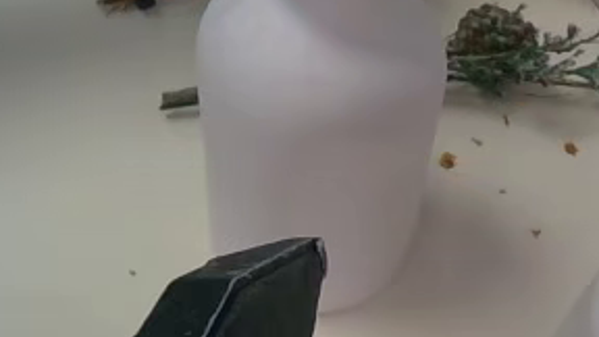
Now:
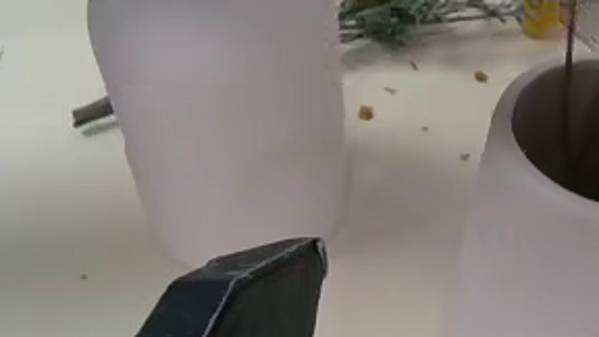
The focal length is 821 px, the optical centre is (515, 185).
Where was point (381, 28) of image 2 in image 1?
[483, 76]
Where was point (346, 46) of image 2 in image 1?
[446, 87]
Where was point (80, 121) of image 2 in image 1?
[167, 105]
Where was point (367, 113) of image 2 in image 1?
[448, 161]
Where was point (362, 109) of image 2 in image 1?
[445, 155]
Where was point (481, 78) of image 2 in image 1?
[570, 149]
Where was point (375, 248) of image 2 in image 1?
[430, 308]
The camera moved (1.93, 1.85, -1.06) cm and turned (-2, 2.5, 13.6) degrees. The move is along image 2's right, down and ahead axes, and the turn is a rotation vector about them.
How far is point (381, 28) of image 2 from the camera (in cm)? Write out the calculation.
In image 1: (483, 76)
Lens distortion: small
Corrected for the turn = (483, 76) rotated by (2, -2.5, -13.6) degrees = (419, 61)
Shift in x = 419 - 381 = 38 px
Pixels from centre = 419 - 515 = -96 px
Depth = (focal length · move right - pixels from centre · move ahead) / shift = (821 · 1.93 - (-96) · (-1.06)) / 38 = (1584.53 - 101.76) / 38 = 1482.77 / 38 = 39.0 cm
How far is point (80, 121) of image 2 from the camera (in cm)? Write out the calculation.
In image 1: (167, 105)
Lens distortion: small
Corrected for the turn = (167, 105) rotated by (2, -2.5, -13.6) degrees = (111, 165)
Shift in y = 165 - 121 = 44 px
Pixels from centre = 165 - 185 = -20 px
Depth = (focal length · move down - pixels from centre · move ahead) / shift = (821 · 1.85 - (-20) · (-1.06)) / 44 = (1518.85 - 21.2) / 44 = 1497.65 / 44 = 34.0 cm
